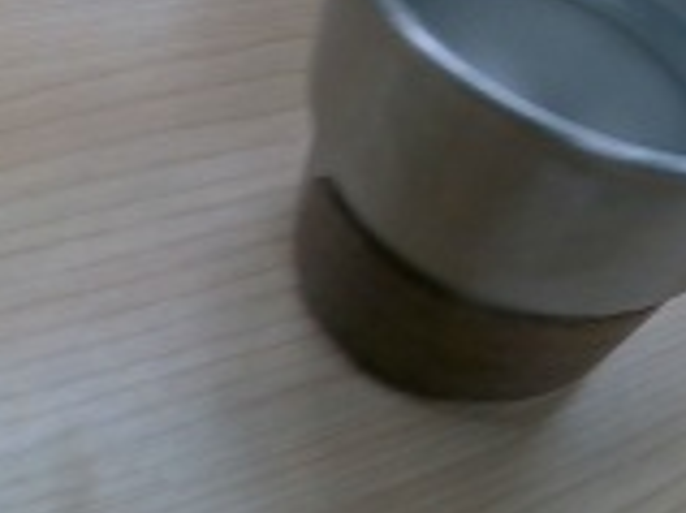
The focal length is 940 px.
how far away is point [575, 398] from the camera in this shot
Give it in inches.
7.0
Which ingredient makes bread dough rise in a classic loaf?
Yeast
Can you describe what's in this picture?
A blurry close-up shows a silvery metal cup with a dark brown band around its base, standing on a pale wood-grain surface.
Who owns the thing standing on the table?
I can't tell from the photo who owns it.
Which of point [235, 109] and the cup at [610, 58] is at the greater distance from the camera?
point [235, 109]
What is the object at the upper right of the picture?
A metal cup
